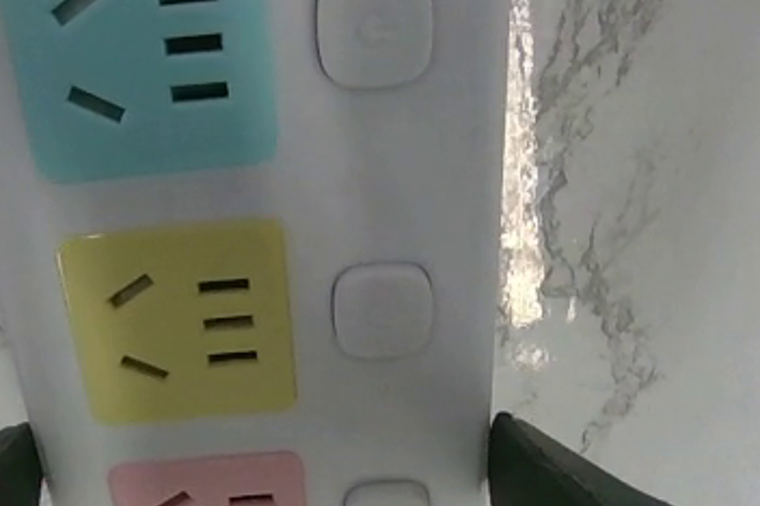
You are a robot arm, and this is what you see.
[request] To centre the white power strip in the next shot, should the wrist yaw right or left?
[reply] left
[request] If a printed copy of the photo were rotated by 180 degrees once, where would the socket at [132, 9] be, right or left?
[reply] right
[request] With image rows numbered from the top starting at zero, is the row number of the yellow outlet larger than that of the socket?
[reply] yes
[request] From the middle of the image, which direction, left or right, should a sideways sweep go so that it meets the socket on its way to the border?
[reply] left
